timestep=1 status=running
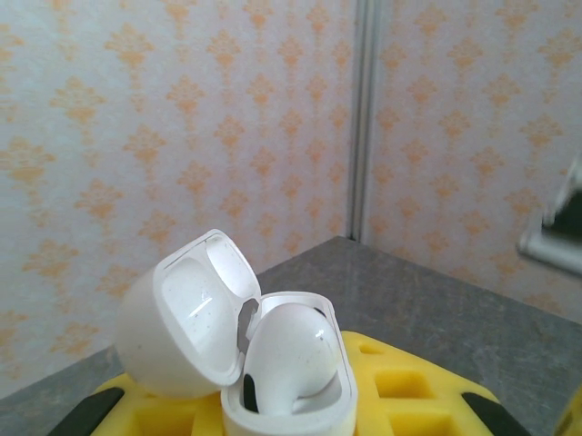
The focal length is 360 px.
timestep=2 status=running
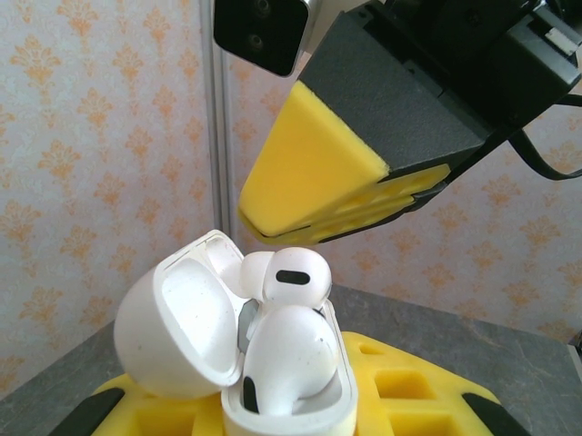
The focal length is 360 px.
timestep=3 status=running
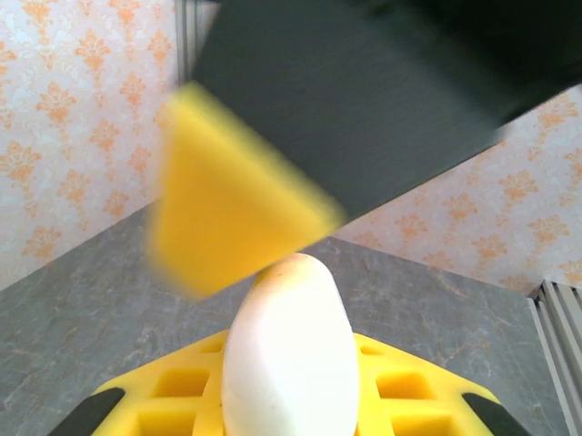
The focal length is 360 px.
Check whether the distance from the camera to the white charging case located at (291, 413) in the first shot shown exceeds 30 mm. Yes
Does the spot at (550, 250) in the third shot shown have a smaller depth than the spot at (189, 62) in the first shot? No
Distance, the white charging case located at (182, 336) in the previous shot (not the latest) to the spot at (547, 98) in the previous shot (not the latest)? About 110 mm
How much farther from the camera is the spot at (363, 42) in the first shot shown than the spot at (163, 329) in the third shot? 284 mm
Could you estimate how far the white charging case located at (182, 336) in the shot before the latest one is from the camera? About 52 mm
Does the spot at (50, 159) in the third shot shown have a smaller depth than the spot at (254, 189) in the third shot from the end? Yes
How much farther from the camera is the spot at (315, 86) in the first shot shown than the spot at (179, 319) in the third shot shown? 227 mm
